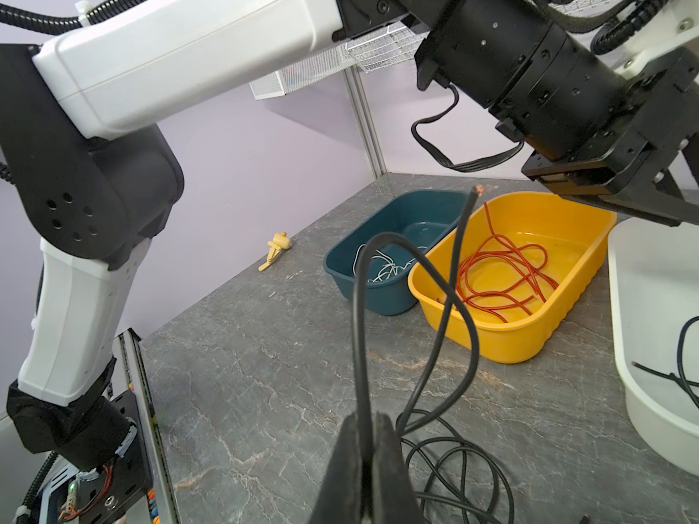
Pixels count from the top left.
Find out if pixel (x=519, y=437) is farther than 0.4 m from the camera no
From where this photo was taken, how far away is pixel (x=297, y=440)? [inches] Pixel (x=297, y=440) sits 14.5 in from the camera.
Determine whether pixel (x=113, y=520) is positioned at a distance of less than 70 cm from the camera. yes
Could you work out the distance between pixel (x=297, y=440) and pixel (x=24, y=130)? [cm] The segment joining pixel (x=297, y=440) and pixel (x=24, y=130) has a length of 33.2 cm.
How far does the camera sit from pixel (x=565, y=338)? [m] In camera coordinates, pixel (x=565, y=338) has a depth of 0.342 m.
